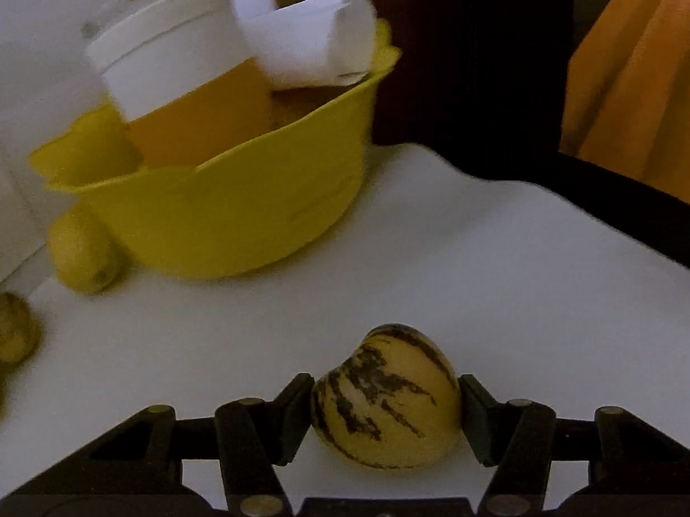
to bring the yellow bowl at (x=232, y=215) to the yellow fruit at (x=388, y=407), closer to camera or farther from camera?
a) closer b) farther
a) closer
Assess: is the yellow fruit at (x=388, y=407) too wide for a finger spread of 0.98 inches?
a) No b) Yes
b) Yes
If the yellow fruit at (x=388, y=407) were picked up and set down at the yellow bowl at (x=232, y=215), which way would it have moved across the image: left or right?
a) right b) left
b) left
